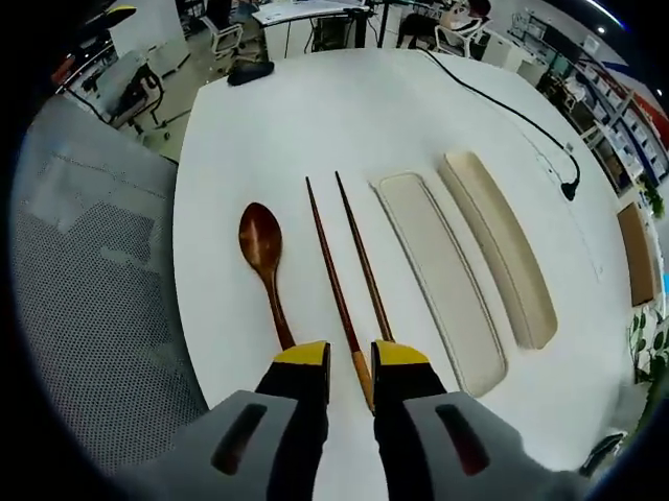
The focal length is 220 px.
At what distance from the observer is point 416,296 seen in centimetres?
18.0

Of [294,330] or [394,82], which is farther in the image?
[394,82]

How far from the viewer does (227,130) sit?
0.850 feet

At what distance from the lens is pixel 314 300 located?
17.7cm

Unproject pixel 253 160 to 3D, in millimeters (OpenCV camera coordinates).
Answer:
(-109, -100, 235)

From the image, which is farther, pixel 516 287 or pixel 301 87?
pixel 301 87

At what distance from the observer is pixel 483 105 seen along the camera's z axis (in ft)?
1.049

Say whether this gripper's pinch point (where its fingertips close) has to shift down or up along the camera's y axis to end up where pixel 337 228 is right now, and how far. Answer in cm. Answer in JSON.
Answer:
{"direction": "up", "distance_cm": 7.0}

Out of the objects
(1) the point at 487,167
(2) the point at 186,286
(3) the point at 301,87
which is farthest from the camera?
(3) the point at 301,87

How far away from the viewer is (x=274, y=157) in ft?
0.774

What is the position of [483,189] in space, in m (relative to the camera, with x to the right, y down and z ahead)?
(0.157, -0.062, 0.211)

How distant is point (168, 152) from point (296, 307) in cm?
197.4

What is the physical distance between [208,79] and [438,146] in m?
3.083

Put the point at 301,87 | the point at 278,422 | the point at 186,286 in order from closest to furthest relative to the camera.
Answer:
the point at 278,422, the point at 186,286, the point at 301,87

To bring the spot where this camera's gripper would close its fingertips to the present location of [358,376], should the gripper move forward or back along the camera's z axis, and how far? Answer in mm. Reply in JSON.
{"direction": "forward", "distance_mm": 26}

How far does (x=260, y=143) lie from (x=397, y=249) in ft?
0.687

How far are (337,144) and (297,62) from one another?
1.043 feet

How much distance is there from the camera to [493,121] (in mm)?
299

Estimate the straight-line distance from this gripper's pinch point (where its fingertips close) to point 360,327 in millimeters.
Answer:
43

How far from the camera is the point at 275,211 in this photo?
0.208 meters

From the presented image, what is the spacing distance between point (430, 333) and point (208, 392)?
0.207 metres

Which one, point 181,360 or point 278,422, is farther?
point 181,360

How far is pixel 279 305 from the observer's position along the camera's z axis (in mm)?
170

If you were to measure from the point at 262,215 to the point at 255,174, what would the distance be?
0.229 ft

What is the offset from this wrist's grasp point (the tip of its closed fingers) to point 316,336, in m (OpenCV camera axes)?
(-0.034, 0.019, 0.038)

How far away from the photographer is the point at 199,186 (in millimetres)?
220

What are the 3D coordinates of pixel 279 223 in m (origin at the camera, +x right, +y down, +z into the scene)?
(-0.062, -0.019, 0.202)
